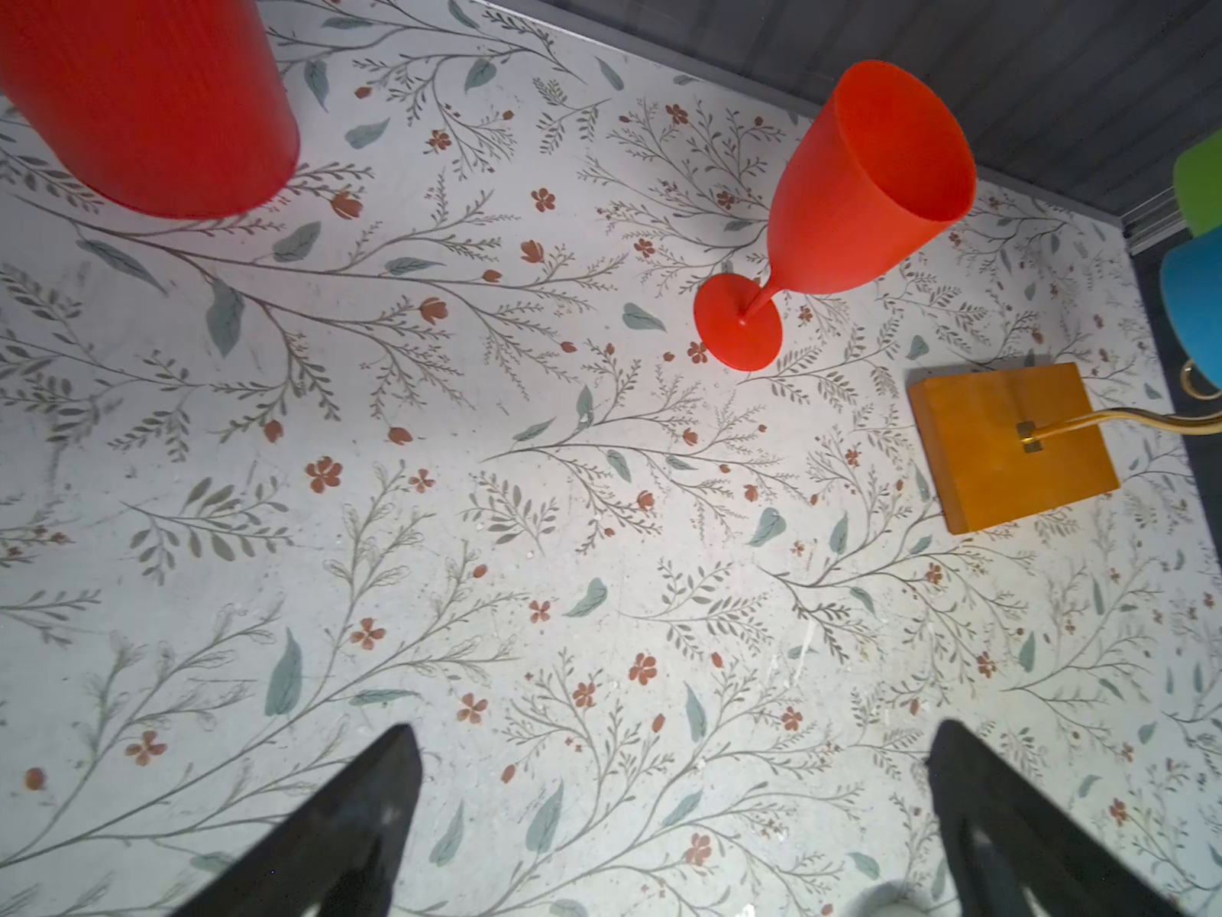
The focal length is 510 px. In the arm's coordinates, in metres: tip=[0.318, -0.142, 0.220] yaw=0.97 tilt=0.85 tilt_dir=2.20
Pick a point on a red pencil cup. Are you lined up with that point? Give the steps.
Red pencil cup: at (146, 84)
Going straight down, the gripper lands at: (533, 680)
Error right in the picture ≈ -0.179 m
Error up in the picture ≈ 0.218 m
Picture right, in the arm's axes = (cos(yaw), sin(yaw)) = (cos(0.97), sin(0.97)) = (0.565, 0.825)
Picture up, in the arm's axes = (-sin(yaw), cos(yaw)) = (-0.825, 0.565)
Move = error right × picture right + error up × picture up = -0.179 × (0.565, 0.825) + 0.218 × (-0.825, 0.565) = (-0.281, -0.025) m
Goal = tip + move = (0.318, -0.142) + (-0.281, -0.025) = (0.037, -0.167) m
Distance to move = √((-0.281)² + (-0.025)²) = 0.282 m
Lined up (within 0.02 m)? 0.282 ≥ 0.02, so no
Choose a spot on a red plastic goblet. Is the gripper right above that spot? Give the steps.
Red plastic goblet: at (858, 224)
Going straight down, the gripper lands at: (533, 680)
Error right in the picture ≈ 0.115 m
Error up in the picture ≈ 0.191 m
Picture right, in the arm's axes = (cos(yaw), sin(yaw)) = (cos(0.97), sin(0.97)) = (0.565, 0.825)
Picture up, in the arm's axes = (-sin(yaw), cos(yaw)) = (-0.825, 0.565)
Move = error right × picture right + error up × picture up = 0.115 × (0.565, 0.825) + 0.191 × (-0.825, 0.565) = (-0.093, 0.203) m
Goal = tip + move = (0.318, -0.142) + (-0.093, 0.203) = (0.225, 0.061) m
Distance to move = √((-0.093)² + 0.203²) = 0.223 m
Lined up (within 0.02 m)? 0.223 ≥ 0.02, so no
